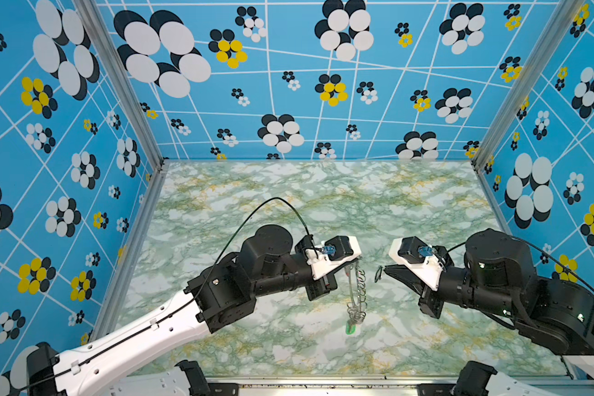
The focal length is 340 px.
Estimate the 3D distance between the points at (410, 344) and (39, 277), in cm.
85.6
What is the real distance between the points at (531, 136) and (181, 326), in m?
1.06
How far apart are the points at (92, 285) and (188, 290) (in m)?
0.58
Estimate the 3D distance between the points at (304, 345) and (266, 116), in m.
0.70
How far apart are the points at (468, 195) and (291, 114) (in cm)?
64.8
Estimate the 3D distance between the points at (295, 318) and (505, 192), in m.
0.81
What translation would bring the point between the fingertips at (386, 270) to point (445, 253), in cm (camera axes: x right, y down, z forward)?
8.0, -4.2, -6.0
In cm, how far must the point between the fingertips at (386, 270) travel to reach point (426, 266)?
13.2
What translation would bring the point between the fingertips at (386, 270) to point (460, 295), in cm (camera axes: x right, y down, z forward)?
7.8, 1.0, -11.6
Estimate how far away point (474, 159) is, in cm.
124.0
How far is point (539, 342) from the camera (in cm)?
41.7
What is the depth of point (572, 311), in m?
0.40
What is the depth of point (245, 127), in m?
1.16
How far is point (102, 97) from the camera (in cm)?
94.6
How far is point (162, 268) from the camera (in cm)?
96.1
